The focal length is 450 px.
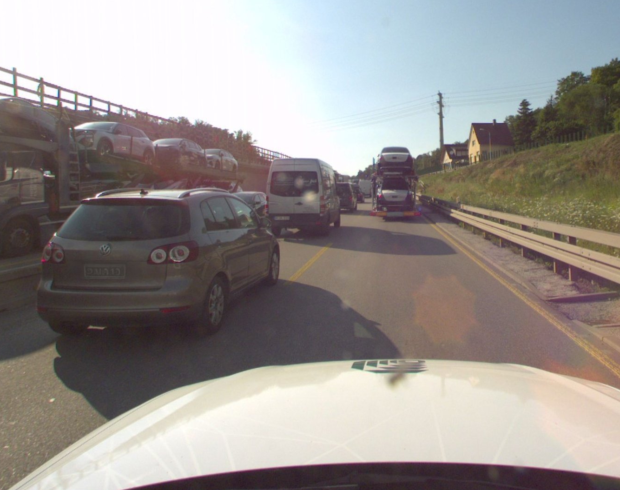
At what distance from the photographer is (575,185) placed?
93.4 ft

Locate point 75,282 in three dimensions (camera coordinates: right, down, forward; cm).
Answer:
(-203, 30, 447)

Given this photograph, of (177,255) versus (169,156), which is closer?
(177,255)

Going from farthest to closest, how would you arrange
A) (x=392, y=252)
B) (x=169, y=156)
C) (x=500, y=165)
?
(x=500, y=165)
(x=169, y=156)
(x=392, y=252)

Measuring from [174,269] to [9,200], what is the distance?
30.5ft

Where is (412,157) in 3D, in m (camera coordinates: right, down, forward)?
(5.04, -4.16, 21.24)

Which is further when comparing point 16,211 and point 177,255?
point 16,211

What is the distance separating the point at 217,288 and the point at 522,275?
5153 millimetres

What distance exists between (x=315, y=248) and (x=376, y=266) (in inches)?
134

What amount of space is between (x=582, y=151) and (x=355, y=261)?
33.4m

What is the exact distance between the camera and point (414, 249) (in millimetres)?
11846

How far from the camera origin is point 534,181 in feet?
112

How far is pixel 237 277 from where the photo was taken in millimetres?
5872

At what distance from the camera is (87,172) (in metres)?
14.4

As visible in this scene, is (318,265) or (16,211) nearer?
(318,265)

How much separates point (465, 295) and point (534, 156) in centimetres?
4316

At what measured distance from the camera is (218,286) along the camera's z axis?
526cm

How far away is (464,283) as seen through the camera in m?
7.27

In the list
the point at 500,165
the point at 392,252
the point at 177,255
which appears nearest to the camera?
the point at 177,255

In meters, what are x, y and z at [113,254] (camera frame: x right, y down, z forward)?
(-1.67, 0.06, 4.32)

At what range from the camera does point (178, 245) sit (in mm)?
4563

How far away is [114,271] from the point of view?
4.35 metres

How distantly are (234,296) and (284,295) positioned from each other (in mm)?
1144
